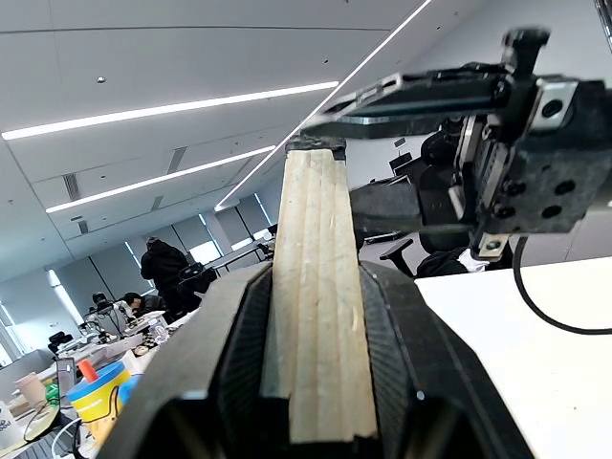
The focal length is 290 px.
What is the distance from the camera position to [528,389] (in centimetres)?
32.5

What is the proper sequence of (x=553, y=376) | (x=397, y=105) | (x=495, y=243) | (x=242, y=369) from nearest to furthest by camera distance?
(x=242, y=369) < (x=397, y=105) < (x=495, y=243) < (x=553, y=376)

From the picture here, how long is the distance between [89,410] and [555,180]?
607mm

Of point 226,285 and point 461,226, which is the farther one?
point 461,226

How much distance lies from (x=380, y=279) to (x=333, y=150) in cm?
6.9

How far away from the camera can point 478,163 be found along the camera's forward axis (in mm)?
157

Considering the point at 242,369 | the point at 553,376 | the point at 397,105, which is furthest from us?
the point at 553,376

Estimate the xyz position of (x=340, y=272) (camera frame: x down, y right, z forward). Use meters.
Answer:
(0.007, 0.009, 0.089)

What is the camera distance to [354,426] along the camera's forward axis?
6.5cm

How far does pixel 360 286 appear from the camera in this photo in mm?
85

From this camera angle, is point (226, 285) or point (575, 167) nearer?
point (226, 285)

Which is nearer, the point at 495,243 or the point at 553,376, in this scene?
the point at 495,243

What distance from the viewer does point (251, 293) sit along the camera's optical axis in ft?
0.234

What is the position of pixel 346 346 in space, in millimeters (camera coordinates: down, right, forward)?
(25, 9, 75)

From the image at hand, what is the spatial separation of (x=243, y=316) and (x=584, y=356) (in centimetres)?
43.2

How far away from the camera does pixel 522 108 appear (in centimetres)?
13.1

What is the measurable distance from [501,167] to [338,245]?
9.8cm

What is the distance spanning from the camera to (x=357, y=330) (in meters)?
0.078

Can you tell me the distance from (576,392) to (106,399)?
0.610 m

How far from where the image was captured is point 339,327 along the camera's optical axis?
0.078 m

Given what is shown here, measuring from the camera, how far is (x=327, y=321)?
0.079m

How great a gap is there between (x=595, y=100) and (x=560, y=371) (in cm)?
32.5

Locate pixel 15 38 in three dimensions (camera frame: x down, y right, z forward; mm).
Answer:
(-1253, -1758, 1641)
